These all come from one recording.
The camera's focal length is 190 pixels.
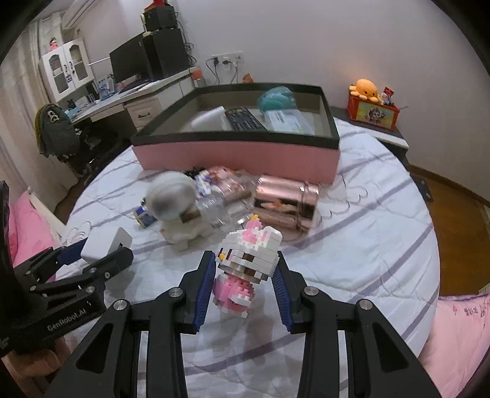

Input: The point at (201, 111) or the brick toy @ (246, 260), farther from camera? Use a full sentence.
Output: Seen from the camera, of the point at (201, 111) and the brick toy @ (246, 260) the further one is the point at (201, 111).
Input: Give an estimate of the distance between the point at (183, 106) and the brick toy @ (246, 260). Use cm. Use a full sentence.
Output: The 3D distance between the point at (183, 106) and the brick toy @ (246, 260) comes to 36.3 centimeters.
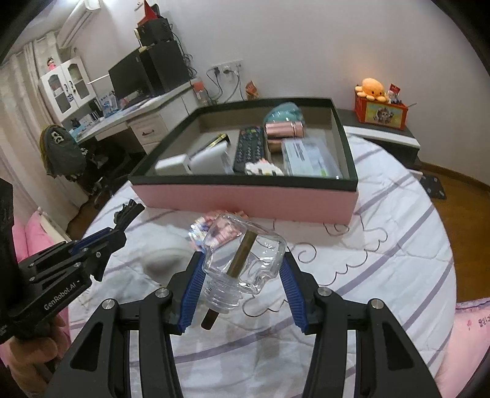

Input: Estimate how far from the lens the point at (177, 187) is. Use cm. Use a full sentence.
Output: The z-distance from the camera to the point at (177, 187) is 20.8 centimeters.
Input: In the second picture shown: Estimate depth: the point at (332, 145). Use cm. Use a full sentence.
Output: The point at (332, 145) lies at roughly 25.8 centimeters from the camera.
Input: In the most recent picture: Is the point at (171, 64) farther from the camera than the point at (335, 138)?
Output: Yes
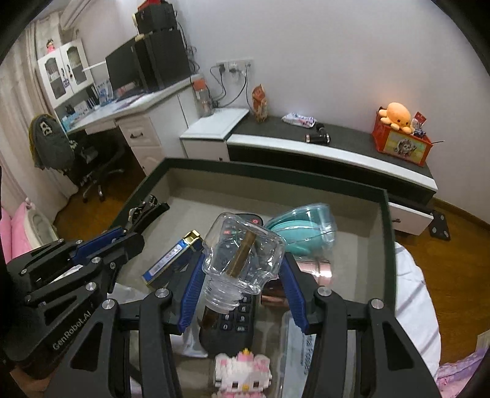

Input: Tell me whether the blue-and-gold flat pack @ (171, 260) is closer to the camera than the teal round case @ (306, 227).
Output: No
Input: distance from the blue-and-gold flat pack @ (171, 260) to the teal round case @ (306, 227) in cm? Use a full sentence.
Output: The actual distance between the blue-and-gold flat pack @ (171, 260) and the teal round case @ (306, 227) is close to 13.3 centimeters.
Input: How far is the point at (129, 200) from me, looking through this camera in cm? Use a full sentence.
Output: Looking through the camera, the point at (129, 200) is about 19.9 centimeters away.
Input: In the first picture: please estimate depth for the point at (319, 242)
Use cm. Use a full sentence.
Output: In camera coordinates, the point at (319, 242) has a depth of 15.8 centimeters.
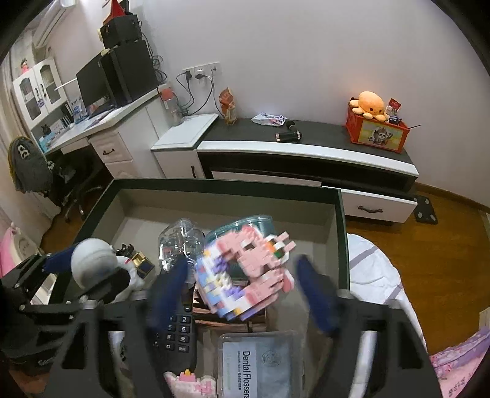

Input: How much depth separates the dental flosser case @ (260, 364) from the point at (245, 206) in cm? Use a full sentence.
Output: The offset in depth of the point at (245, 206) relative to the dental flosser case @ (260, 364) is 9.7 centimeters.
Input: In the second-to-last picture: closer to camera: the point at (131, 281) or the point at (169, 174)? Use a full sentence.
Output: Of the two, the point at (131, 281) and the point at (169, 174), the one nearest the camera is the point at (131, 281).
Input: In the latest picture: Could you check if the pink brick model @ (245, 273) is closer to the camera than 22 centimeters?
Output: Yes
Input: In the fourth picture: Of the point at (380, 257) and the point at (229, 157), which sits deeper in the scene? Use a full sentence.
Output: From the camera's viewpoint, the farther of the point at (380, 257) and the point at (229, 157) is the point at (229, 157).
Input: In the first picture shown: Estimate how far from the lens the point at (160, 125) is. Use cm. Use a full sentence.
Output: As far as I can tell, the point at (160, 125) is 28.8 centimeters from the camera.
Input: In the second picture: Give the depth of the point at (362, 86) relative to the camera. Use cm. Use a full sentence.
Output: The range from the camera to the point at (362, 86) is 74.6 centimeters.
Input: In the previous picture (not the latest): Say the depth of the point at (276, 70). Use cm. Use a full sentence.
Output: In camera coordinates, the point at (276, 70) has a depth of 84.4 centimeters.
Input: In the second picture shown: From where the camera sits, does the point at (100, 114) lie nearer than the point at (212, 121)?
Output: No
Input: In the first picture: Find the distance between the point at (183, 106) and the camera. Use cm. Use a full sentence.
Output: Seen from the camera, the point at (183, 106) lies at a depth of 33.8 centimeters.
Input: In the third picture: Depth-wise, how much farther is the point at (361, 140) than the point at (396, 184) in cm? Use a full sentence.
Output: The point at (361, 140) is farther from the camera than the point at (396, 184) by 14.6 centimeters.
